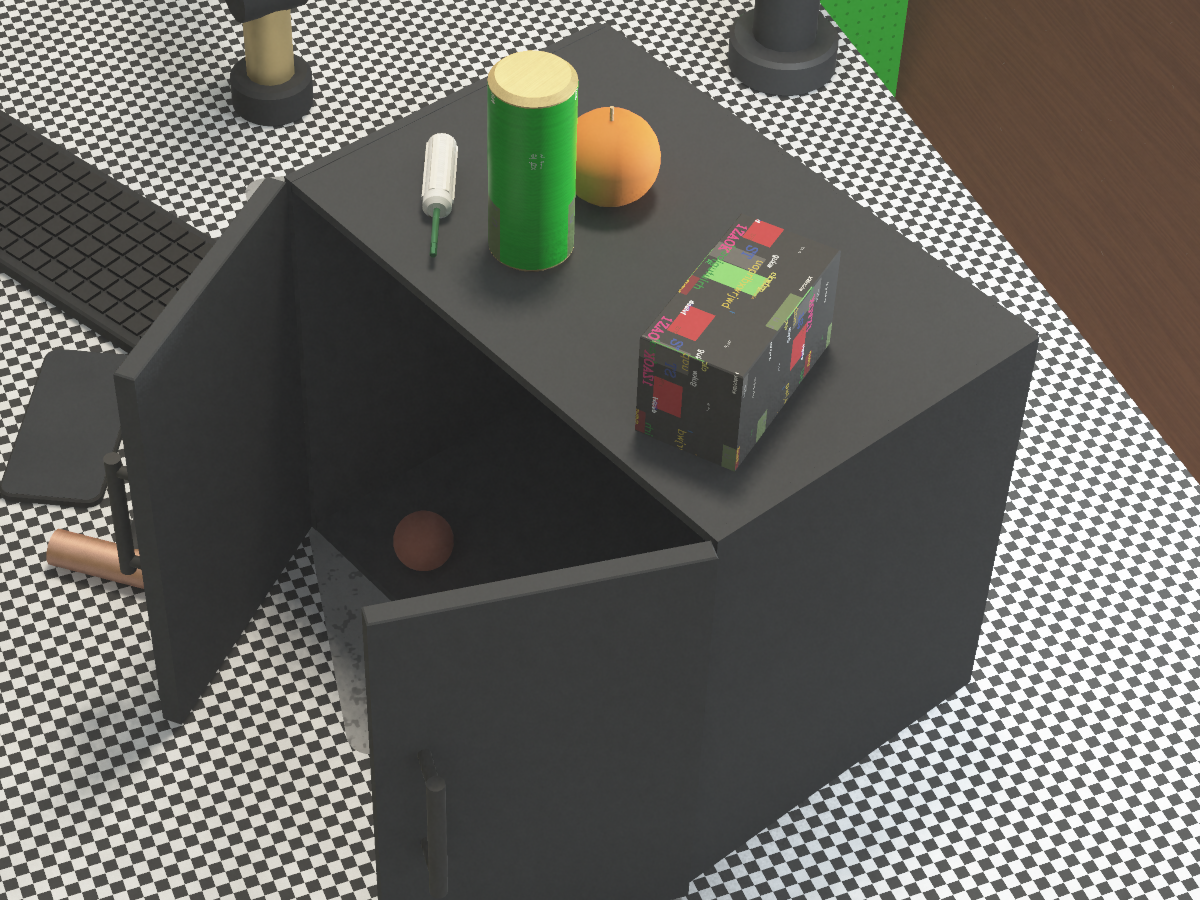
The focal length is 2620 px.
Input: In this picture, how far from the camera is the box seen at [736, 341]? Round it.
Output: Around 1.5 m
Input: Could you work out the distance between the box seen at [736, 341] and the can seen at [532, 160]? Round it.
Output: Around 0.2 m
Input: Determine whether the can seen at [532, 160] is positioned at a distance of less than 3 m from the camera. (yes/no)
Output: Yes
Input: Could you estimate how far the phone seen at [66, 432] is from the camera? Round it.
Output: Around 1.9 m
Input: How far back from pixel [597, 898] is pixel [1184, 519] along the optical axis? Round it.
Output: Around 0.3 m
